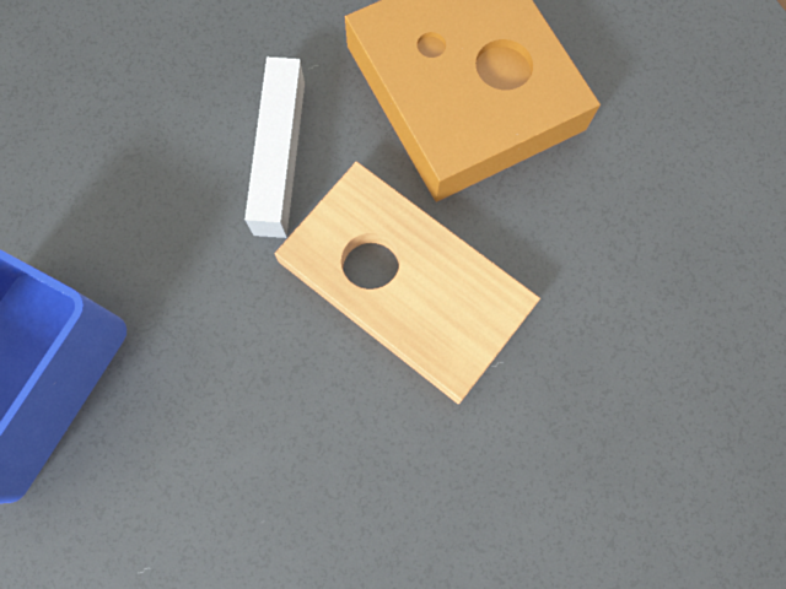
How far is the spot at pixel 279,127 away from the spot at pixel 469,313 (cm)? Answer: Around 12.8 cm.
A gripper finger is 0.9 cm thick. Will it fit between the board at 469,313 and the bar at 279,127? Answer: Nope.
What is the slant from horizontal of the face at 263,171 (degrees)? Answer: Around 0°.
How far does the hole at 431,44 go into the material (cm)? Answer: Around 0.4 cm.
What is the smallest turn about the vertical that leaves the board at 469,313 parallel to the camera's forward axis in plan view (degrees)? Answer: Around 53°.
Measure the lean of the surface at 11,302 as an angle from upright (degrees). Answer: Around 90°.
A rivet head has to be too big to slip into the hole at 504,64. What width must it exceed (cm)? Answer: Around 2.8 cm.
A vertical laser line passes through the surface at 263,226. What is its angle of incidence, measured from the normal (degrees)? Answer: Around 89°.
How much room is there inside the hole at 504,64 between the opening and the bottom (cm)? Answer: Around 0.6 cm.
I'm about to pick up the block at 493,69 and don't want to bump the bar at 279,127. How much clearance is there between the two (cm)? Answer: Around 3.0 cm.
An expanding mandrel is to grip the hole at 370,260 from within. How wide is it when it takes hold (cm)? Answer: Around 2.8 cm.
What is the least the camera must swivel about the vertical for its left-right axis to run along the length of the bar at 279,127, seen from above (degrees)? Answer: Around 86°.
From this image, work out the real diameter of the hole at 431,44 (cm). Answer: Around 1.4 cm.
